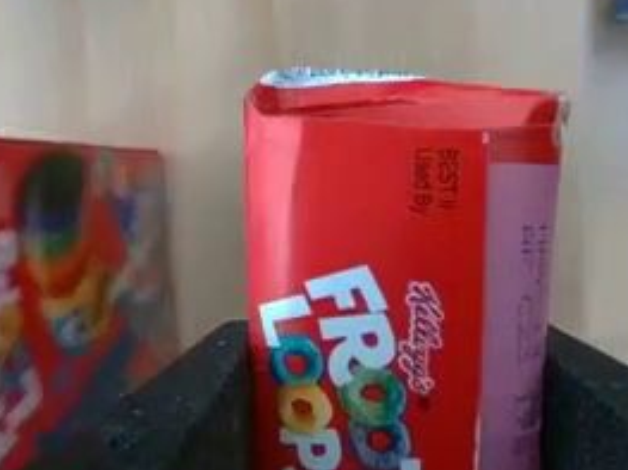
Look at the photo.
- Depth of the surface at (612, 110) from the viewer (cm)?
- approximately 34 centimeters
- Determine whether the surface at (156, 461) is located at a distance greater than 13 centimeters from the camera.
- no
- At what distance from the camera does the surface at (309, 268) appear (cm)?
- approximately 9 centimeters
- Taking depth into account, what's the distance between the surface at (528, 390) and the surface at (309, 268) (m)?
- approximately 0.03 meters
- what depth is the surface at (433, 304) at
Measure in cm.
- approximately 9 centimeters
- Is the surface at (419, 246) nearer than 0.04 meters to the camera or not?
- no
